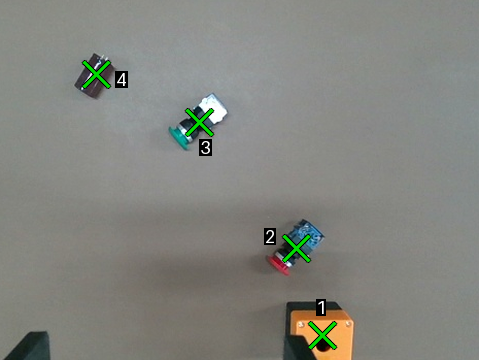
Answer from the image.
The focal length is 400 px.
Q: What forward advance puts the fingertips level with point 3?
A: 38.1 centimetres
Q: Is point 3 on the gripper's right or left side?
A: right
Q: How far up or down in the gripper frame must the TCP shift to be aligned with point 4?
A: up by 17.8 centimetres
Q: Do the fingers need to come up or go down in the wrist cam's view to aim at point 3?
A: up
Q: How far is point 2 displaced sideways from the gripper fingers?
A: right by 15.3 centimetres
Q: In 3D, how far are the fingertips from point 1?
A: 43.2 centimetres
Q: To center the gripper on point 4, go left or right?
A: left
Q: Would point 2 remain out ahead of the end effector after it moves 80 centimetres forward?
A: no
